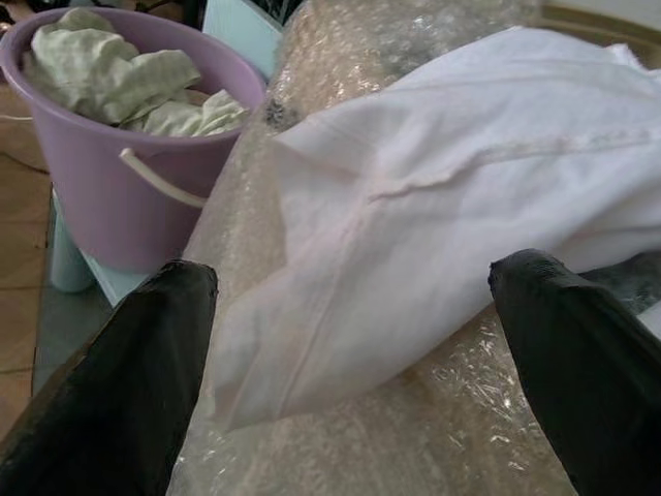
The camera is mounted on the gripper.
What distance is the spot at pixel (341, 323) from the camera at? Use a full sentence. In camera coordinates, the spot at pixel (341, 323) has a depth of 4.8 inches.
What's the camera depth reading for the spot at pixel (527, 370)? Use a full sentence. The spot at pixel (527, 370) appears at a camera distance of 3.5 inches.
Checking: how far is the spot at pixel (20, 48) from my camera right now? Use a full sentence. The spot at pixel (20, 48) has a depth from the camera of 18.7 inches.
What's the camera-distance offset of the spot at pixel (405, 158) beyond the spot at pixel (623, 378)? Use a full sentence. From the camera, the spot at pixel (405, 158) is more distant than the spot at pixel (623, 378) by 2.4 inches.
